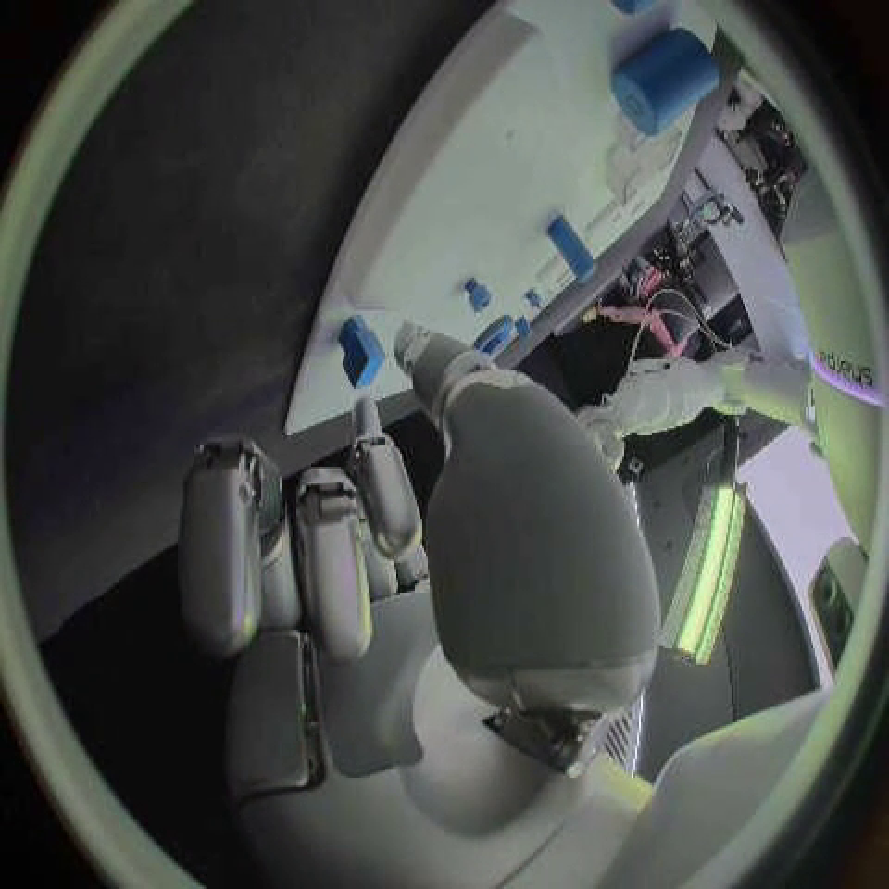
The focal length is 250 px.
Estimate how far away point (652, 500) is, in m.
1.784
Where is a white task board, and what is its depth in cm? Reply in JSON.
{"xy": [458, 180], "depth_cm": 7.3}
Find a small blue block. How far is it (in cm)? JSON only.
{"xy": [362, 352], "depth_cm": 11.6}
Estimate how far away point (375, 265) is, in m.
0.086
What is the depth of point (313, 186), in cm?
6.2
